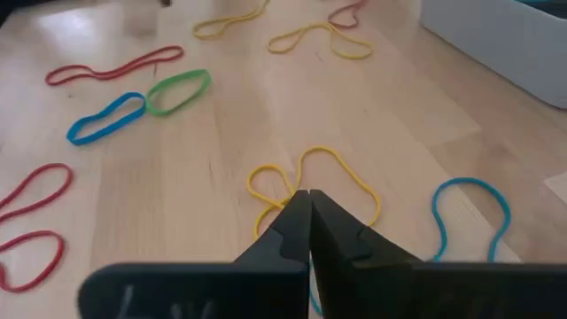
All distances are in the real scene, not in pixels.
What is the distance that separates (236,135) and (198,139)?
0.032m

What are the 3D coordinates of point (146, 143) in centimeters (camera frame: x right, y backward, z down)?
(-11.2, -23.7, -1.3)

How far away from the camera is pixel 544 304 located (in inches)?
1.38

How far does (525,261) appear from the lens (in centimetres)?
14.9

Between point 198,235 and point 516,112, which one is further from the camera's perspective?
point 516,112

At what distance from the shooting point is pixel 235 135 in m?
0.233

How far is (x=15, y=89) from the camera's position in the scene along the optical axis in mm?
316

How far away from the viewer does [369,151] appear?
0.207m

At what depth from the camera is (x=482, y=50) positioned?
9.55 inches

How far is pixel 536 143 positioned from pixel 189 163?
0.248m

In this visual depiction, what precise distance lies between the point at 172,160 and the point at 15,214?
11.5 cm

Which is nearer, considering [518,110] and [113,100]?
[518,110]

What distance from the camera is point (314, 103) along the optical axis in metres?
0.247

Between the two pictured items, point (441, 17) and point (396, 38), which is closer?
point (441, 17)

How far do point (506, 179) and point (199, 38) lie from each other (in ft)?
1.088

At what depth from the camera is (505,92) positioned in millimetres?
230

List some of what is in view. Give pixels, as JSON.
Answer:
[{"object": "yellow band", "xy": [275, 190]}]

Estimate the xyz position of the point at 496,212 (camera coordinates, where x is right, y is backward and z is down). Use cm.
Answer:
(12.7, -16.8, 3.1)
